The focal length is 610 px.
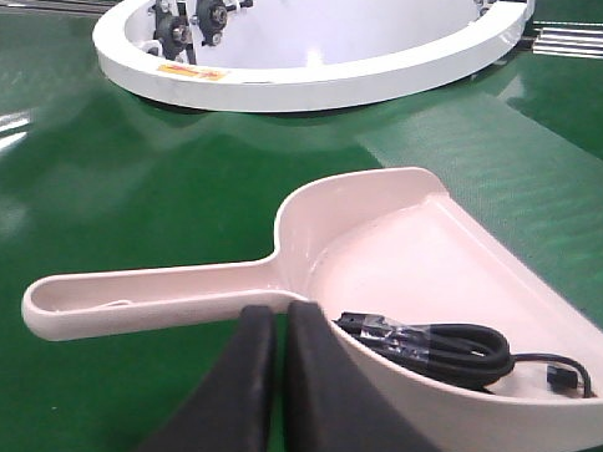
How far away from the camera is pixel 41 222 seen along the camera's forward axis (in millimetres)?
494

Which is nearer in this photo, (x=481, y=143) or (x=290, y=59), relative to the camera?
(x=481, y=143)

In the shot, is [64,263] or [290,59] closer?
[64,263]

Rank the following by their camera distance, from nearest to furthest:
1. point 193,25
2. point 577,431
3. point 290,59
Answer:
point 577,431, point 193,25, point 290,59

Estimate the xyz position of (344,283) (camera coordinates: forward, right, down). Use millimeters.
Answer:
(401, 27, 37)

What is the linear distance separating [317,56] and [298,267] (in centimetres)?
80.8

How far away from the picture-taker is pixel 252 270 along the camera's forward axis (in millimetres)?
316

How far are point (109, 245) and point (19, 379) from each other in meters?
0.126

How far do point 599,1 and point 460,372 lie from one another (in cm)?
73.1

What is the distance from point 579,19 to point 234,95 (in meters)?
0.478

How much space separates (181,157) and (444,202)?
0.801 feet

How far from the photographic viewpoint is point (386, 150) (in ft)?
1.789

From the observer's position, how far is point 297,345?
0.108 metres

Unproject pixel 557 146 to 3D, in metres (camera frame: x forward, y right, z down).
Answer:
(0.530, 0.217, -0.068)

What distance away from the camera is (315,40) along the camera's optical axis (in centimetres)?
112.3

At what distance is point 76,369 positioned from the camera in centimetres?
36.1

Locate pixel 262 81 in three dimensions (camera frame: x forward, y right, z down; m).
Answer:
(0.601, -0.039, -0.143)

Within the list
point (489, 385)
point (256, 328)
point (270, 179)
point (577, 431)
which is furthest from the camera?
point (270, 179)

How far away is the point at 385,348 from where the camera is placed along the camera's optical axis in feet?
1.055

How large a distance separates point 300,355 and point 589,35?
76.5 centimetres

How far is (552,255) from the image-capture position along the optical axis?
0.415 m

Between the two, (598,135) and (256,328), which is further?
(598,135)

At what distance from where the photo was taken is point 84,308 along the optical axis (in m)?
0.283
